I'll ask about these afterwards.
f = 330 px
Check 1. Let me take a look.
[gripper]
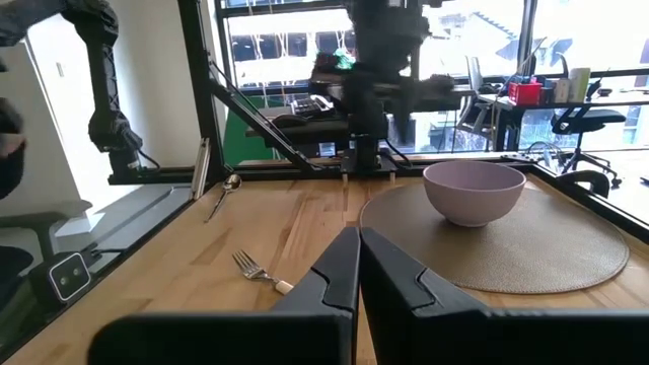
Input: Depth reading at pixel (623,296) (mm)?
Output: approx. 331 millimeters
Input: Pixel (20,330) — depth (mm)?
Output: approx. 344 millimeters
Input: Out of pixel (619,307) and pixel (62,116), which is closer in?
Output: pixel (619,307)
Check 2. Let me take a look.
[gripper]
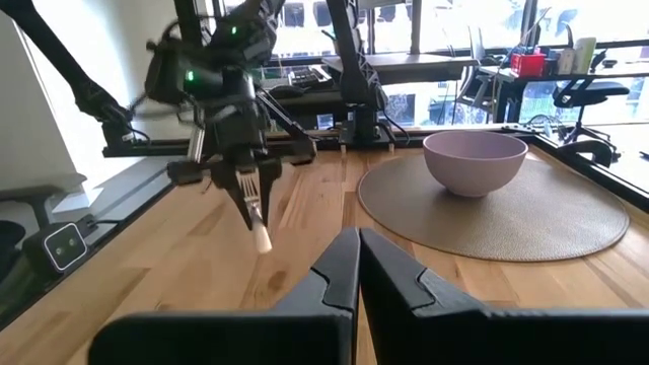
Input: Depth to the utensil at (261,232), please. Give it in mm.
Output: approx. 387 millimeters
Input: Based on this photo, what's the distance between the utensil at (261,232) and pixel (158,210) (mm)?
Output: approx. 228 millimeters
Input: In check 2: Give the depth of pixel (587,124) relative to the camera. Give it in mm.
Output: approx. 3046 millimeters
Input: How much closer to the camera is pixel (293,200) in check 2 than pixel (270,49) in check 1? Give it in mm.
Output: 2827 millimeters
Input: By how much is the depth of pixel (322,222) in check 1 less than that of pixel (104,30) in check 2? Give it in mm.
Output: 2169 millimeters
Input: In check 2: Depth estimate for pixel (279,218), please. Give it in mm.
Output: approx. 467 millimeters
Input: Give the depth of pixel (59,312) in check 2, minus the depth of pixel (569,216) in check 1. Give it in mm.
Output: -188 millimeters
